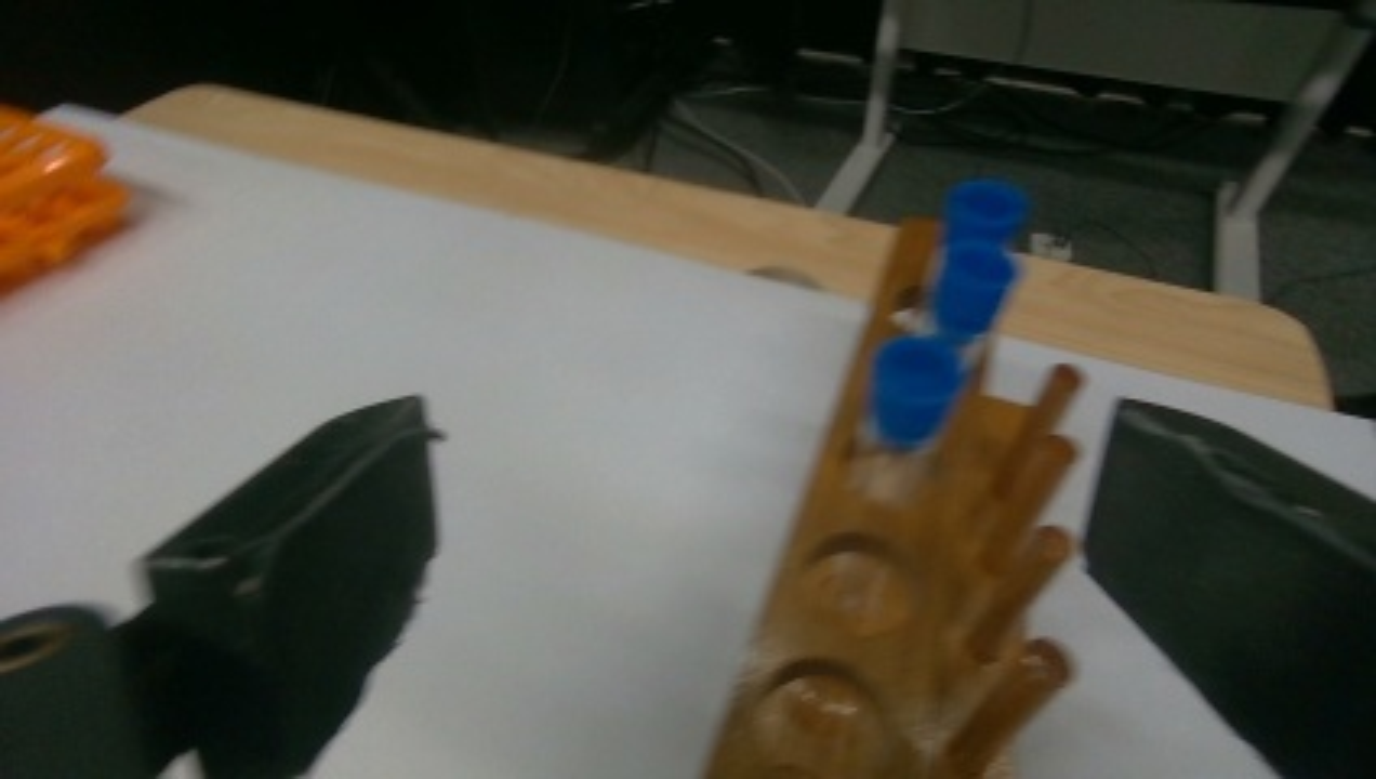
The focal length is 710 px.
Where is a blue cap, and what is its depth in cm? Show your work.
Position in the image: (913, 387)
Edge pixels: (916, 339), (916, 443)
Span in pixels = 443 - 339 = 104 px
Real span ~ 1.9 cm
Distance = focal length * real span / span in pixels = 710 * 1.9 / 104 = 13.0 cm
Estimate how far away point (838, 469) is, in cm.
16.1
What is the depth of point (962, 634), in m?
0.20
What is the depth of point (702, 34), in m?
1.95
